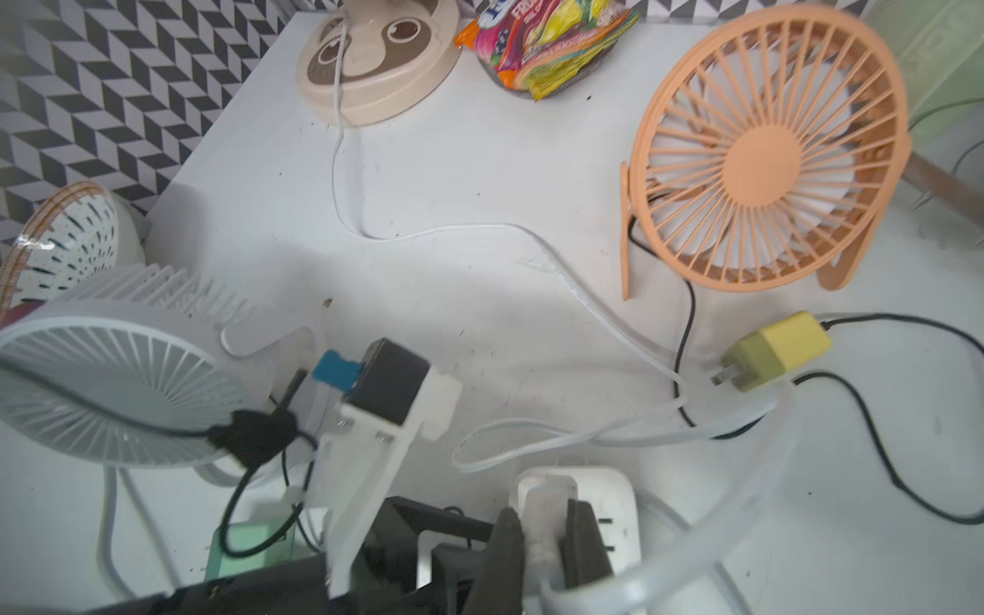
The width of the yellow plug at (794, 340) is three centimetres.
